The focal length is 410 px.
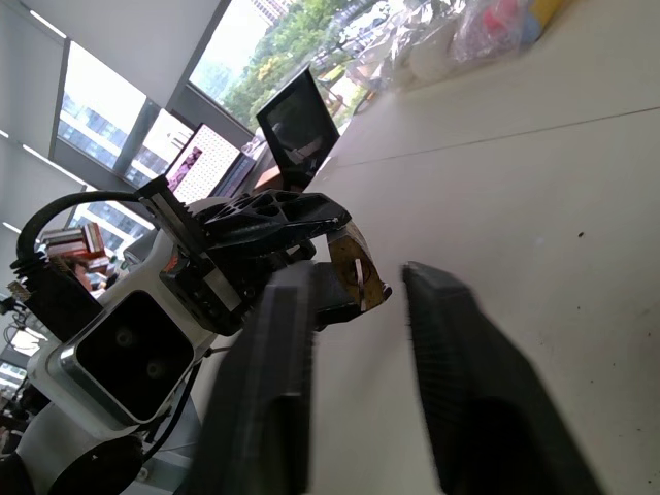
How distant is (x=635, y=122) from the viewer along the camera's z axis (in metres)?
0.241

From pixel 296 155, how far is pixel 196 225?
1.049 m

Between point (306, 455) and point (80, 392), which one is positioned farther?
point (80, 392)

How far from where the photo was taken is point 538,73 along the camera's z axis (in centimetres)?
36.0

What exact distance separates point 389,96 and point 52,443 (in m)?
0.595

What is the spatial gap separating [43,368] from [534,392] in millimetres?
162

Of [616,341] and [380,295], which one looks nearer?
[380,295]

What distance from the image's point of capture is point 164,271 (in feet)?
0.582

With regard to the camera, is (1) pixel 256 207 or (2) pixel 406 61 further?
(2) pixel 406 61

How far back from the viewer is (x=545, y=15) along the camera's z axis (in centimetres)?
38.0

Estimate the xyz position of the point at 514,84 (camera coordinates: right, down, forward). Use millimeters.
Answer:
(179, -156, 383)

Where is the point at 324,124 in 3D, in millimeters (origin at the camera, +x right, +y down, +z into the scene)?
(-2, -329, 1079)

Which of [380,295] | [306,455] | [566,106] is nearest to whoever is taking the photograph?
[306,455]

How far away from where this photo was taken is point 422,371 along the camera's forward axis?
8.4 cm

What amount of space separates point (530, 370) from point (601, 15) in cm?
39.8

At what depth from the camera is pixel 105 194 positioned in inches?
7.78

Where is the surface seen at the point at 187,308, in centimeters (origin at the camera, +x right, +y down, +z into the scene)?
(-6.1, 2.7, 18.0)

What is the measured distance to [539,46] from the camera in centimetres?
38.6

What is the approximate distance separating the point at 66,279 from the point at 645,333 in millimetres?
237

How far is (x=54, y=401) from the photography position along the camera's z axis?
15.3cm

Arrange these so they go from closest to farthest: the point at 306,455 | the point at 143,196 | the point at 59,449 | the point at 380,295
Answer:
the point at 306,455 < the point at 380,295 < the point at 143,196 < the point at 59,449

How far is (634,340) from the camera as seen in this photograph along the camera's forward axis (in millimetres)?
171

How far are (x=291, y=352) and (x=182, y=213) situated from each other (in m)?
0.125
